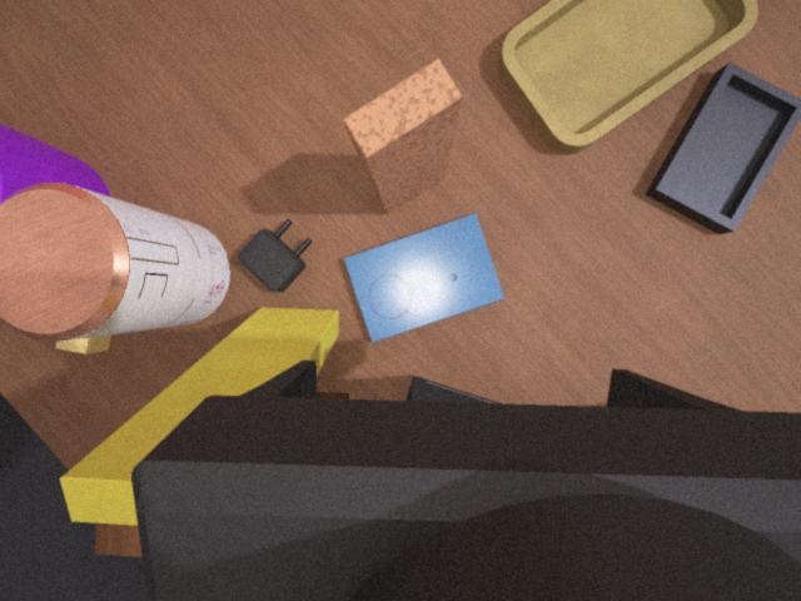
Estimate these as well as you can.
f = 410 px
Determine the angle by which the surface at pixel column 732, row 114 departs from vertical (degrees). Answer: about 90 degrees
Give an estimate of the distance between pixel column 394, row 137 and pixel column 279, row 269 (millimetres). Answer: about 140 mm
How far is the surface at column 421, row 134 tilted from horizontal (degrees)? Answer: about 90 degrees
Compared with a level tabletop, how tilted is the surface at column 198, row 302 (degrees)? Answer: about 90 degrees
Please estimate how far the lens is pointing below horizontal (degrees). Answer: about 87 degrees
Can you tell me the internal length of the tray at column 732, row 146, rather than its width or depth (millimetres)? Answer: about 81 mm
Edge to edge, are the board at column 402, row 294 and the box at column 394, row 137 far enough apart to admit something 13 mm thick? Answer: yes
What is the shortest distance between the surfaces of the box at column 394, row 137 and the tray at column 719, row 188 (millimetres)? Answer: about 137 mm
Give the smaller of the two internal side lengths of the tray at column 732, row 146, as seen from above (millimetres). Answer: about 45 mm
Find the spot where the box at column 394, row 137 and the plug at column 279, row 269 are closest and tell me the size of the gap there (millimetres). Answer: about 54 mm
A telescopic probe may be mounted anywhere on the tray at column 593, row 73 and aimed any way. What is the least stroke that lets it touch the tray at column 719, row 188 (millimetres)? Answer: about 8 mm
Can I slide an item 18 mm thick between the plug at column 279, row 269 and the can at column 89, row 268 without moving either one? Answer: no
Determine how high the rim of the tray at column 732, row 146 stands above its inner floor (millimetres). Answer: about 8 mm
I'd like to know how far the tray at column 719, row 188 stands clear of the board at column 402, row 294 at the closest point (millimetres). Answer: about 114 mm
